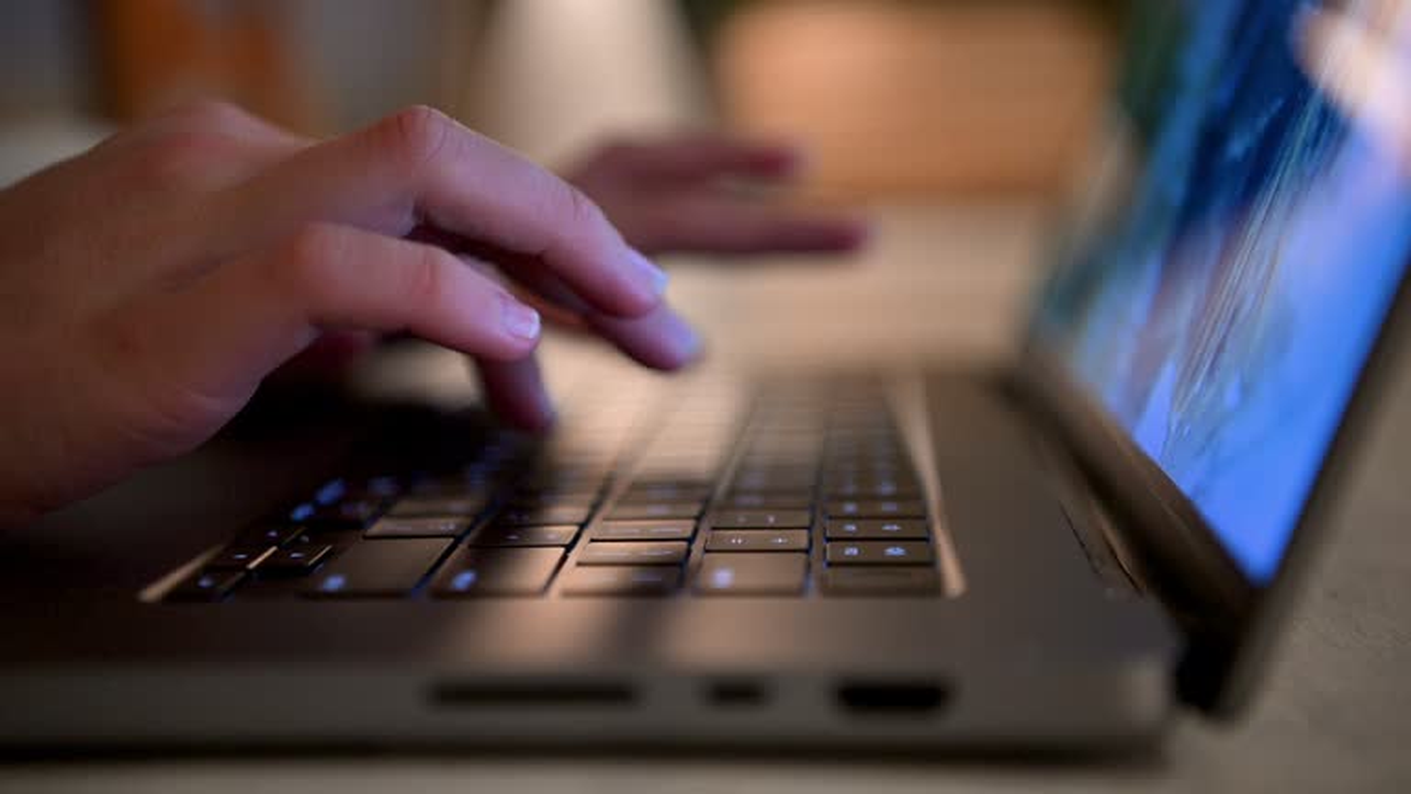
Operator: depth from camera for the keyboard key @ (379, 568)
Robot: 215 millimeters
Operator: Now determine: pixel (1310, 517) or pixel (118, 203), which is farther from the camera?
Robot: pixel (118, 203)
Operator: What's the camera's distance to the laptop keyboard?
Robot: 240 millimeters
